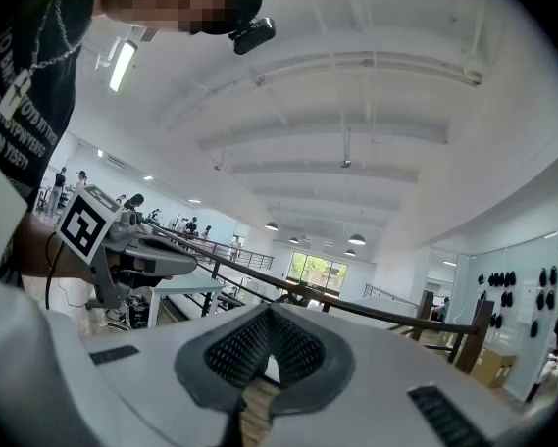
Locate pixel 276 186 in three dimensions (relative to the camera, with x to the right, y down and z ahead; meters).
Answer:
(-0.101, -1.308, 5.175)

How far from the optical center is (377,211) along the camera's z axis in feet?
14.579

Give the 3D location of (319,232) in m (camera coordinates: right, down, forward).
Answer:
(1.740, 0.401, 6.297)

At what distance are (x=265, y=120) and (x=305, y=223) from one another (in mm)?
4546

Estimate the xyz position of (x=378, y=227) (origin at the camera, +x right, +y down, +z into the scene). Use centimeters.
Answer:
(374.0, 15.1, 504.3)

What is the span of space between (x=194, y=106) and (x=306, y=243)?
5.827 m

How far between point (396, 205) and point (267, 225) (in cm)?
431.8

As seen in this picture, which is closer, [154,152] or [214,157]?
[154,152]

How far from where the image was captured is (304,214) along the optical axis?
234.60 inches

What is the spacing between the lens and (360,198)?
4.333 metres

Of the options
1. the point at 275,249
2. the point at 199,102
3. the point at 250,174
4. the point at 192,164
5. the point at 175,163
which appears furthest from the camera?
the point at 275,249

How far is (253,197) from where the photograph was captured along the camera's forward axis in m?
5.803

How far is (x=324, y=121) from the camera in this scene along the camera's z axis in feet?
7.470

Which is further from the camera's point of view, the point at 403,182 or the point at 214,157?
the point at 214,157

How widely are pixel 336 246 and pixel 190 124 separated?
642.7 cm

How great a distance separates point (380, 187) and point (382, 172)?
647 mm

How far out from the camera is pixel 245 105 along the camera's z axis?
87.48 inches

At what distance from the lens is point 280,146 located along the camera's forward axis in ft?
10.836

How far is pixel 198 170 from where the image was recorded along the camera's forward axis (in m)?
3.945

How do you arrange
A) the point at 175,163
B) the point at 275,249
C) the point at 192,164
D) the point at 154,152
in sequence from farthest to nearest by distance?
the point at 275,249 > the point at 192,164 > the point at 175,163 > the point at 154,152

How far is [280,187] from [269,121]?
2735mm

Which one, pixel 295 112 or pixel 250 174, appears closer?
pixel 295 112

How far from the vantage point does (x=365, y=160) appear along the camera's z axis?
9.624 feet
